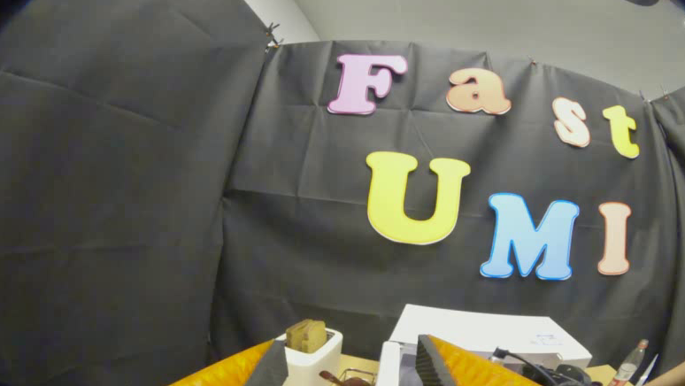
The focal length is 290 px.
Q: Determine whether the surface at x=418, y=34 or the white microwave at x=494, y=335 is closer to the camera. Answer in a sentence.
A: Checking the surface at x=418, y=34 against the white microwave at x=494, y=335, the one with less depth is the white microwave at x=494, y=335.
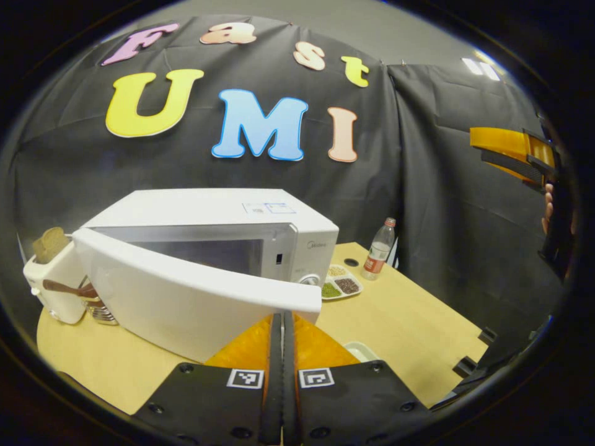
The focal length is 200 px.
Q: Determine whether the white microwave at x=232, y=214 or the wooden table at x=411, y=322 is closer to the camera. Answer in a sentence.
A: Checking the white microwave at x=232, y=214 against the wooden table at x=411, y=322, the one with less depth is the white microwave.
